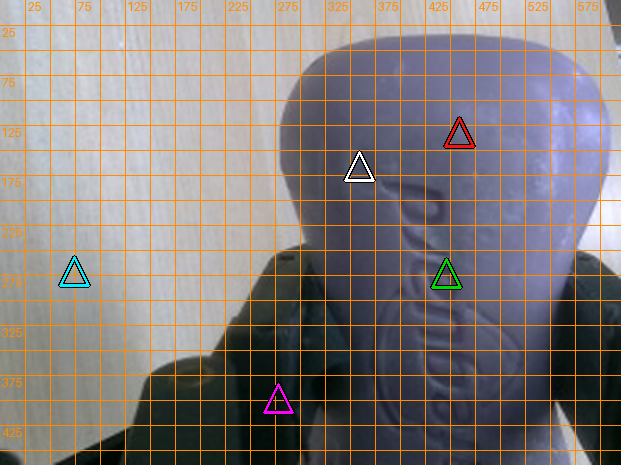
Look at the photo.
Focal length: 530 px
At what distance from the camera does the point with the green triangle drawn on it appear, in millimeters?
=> 64 mm.
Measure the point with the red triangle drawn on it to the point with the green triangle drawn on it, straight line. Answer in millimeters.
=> 17 mm.
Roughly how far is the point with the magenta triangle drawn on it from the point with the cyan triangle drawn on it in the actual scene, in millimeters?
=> 124 mm.
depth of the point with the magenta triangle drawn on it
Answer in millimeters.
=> 67 mm.
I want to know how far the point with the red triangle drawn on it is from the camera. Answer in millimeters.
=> 62 mm.
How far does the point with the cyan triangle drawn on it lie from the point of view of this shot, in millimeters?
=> 171 mm.
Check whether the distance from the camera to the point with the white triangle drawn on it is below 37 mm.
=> No.
